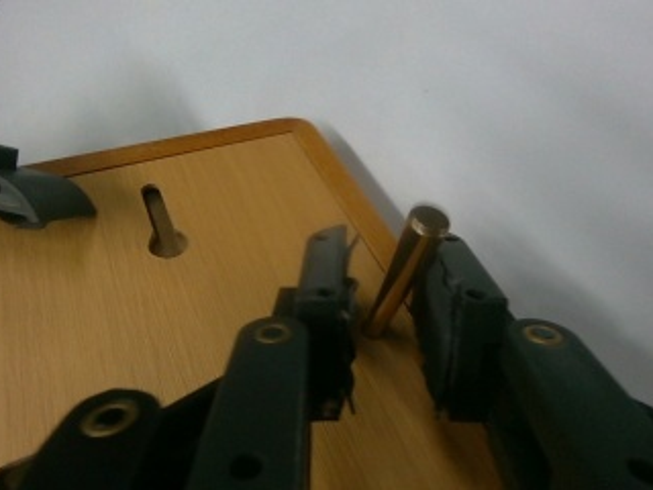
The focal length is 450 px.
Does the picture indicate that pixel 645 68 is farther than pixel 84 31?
No

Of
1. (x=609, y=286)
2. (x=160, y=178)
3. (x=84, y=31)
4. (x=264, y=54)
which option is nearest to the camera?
(x=609, y=286)

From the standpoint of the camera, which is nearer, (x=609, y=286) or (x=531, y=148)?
(x=609, y=286)

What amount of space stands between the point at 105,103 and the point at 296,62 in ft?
0.41

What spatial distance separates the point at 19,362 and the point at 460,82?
152 mm

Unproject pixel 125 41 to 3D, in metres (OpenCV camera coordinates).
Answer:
(-0.120, -0.122, 0.268)

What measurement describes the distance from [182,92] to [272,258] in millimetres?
148

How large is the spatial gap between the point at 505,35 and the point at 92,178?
145 millimetres

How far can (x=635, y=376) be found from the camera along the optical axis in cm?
10.5

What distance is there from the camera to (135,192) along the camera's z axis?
0.421ft

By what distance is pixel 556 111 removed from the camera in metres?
0.14

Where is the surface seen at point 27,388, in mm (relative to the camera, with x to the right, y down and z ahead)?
(-58, 28, 88)

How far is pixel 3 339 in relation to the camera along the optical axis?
94mm

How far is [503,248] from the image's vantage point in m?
0.13

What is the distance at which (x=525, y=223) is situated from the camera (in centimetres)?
12.9

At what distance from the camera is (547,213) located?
0.13m

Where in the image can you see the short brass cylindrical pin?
(407, 268)

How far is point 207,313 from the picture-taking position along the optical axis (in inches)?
3.97
